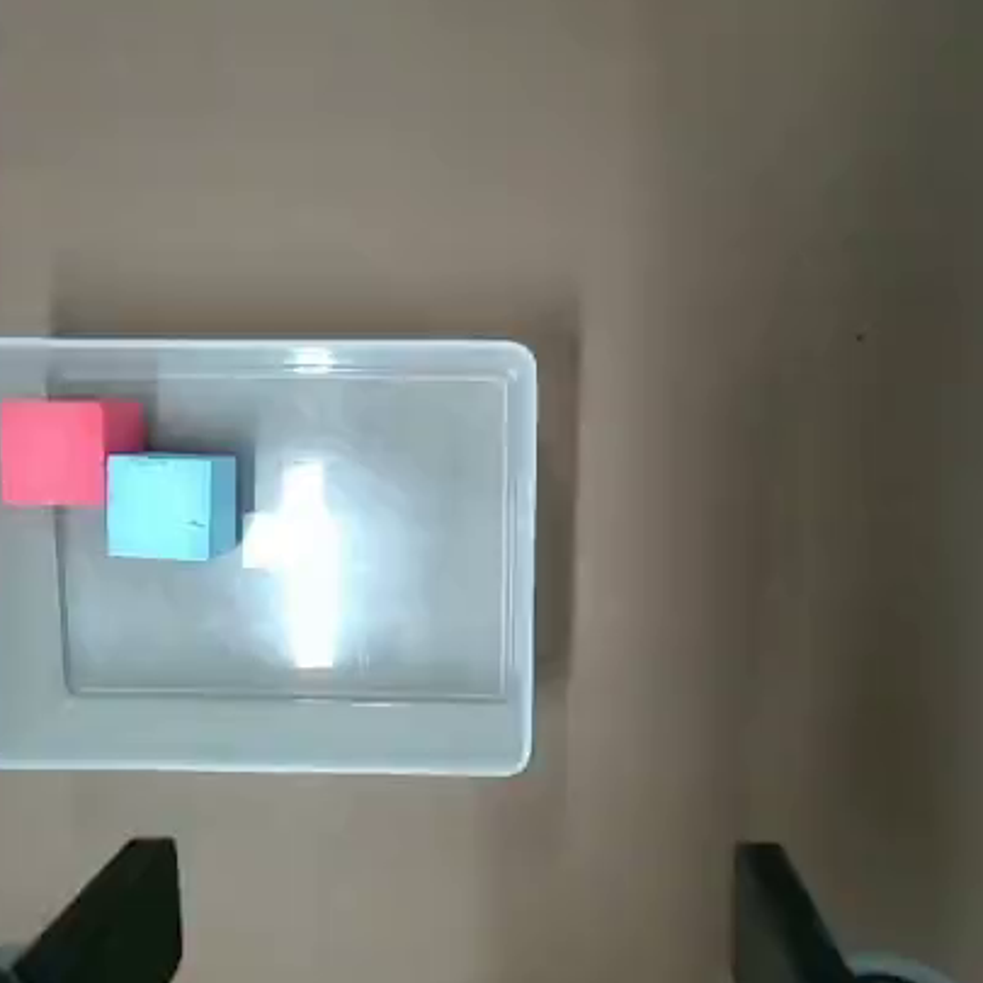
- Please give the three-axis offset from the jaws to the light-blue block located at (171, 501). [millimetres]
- 198 millimetres left, then 30 millimetres up, then 397 millimetres forward
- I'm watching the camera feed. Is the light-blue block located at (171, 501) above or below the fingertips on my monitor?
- above
